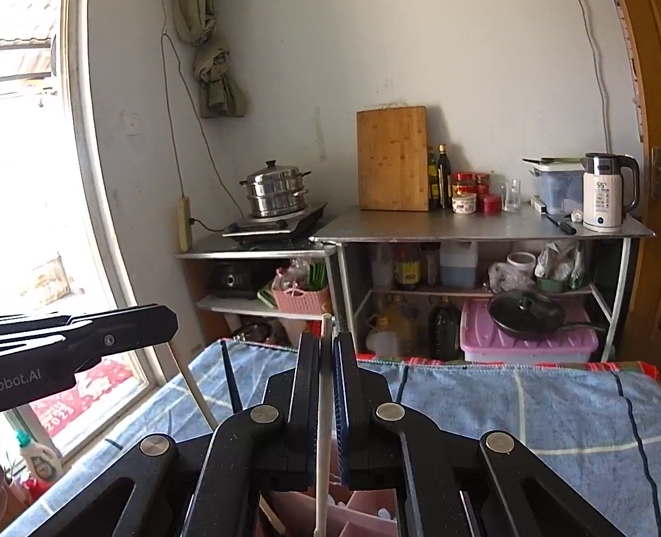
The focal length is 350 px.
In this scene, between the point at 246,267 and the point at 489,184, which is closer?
the point at 489,184

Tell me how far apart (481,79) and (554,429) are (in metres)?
1.337

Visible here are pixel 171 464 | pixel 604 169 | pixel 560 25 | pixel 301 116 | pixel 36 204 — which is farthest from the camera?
pixel 36 204

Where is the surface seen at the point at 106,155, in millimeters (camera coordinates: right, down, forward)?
(-842, -420, 1077)

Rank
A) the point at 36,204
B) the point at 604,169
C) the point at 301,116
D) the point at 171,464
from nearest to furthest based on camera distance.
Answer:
1. the point at 171,464
2. the point at 604,169
3. the point at 301,116
4. the point at 36,204

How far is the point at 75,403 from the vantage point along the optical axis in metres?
1.408

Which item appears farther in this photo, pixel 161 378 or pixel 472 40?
pixel 161 378

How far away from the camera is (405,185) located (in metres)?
1.405

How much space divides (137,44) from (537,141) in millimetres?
1708

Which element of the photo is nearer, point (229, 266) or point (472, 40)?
point (472, 40)

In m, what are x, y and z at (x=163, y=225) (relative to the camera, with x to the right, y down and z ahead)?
(-0.697, -0.177, 1.353)

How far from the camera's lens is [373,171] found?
1454 millimetres

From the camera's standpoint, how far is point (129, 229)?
1209 mm

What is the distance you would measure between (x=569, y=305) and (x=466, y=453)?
143.8 cm

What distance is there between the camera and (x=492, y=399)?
1.332 feet

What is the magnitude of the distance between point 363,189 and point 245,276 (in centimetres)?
63.4

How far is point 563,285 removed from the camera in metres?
1.196

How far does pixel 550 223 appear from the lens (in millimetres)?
1023

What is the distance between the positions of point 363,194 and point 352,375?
1455 mm

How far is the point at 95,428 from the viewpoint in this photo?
3.673ft

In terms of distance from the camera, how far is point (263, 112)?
157.5cm

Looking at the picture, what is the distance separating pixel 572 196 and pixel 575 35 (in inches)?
28.27

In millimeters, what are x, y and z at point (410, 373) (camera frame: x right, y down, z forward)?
(119, 155, 496)
